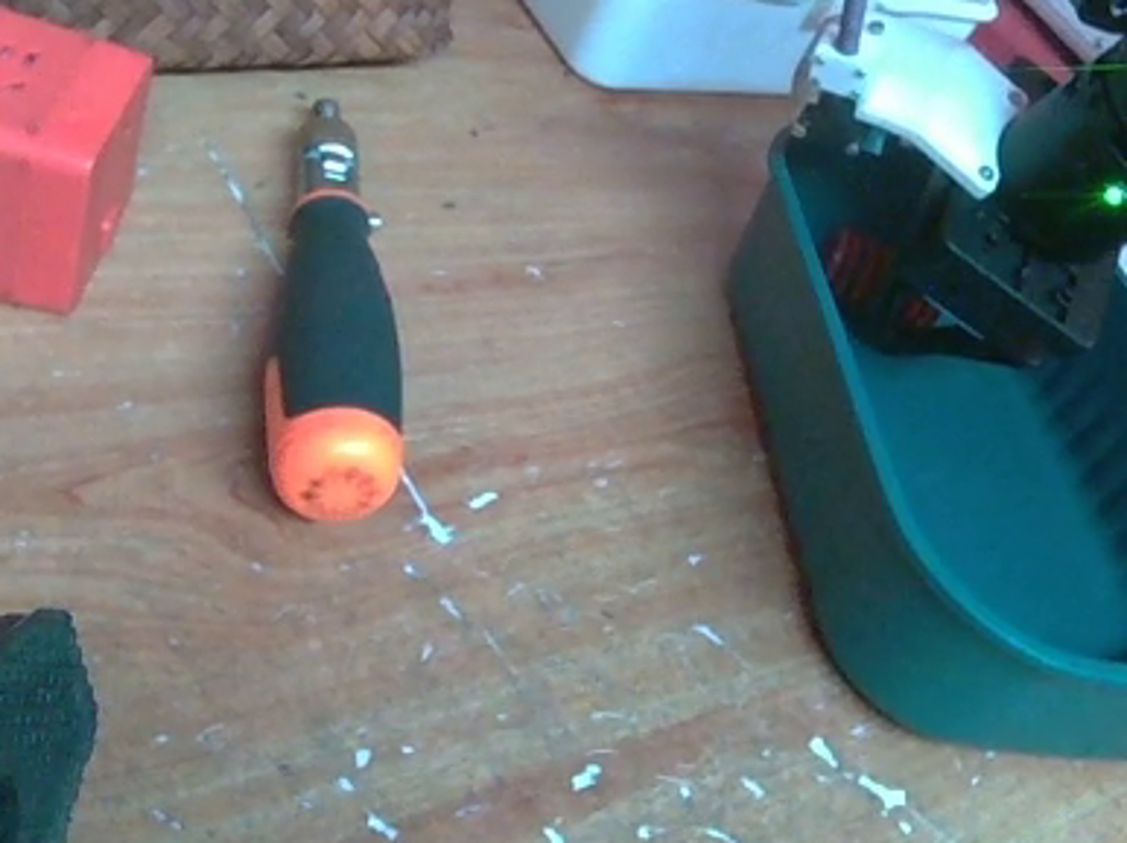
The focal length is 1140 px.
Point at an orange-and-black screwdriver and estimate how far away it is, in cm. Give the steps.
Location: (331, 374)
Opposite edges: (281, 310), (392, 310)
Size in pixels = 392 - 281 = 111 px
Actual size ≈ 3.1 cm
Depth = focal length · actual size / size in pixels = 1140 · 3.1 / 111 = 31.8 cm
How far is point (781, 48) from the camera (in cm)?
57.5
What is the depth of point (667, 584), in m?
0.340
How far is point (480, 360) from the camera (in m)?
0.379
